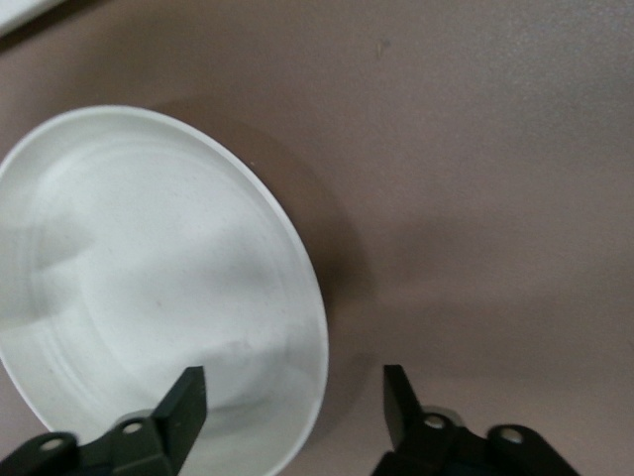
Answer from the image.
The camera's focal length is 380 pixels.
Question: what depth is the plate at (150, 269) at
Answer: Around 20.0 cm.

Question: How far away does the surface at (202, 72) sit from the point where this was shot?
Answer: Depth: 17.2 cm.

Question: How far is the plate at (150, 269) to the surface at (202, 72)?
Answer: Close to 10.1 cm.

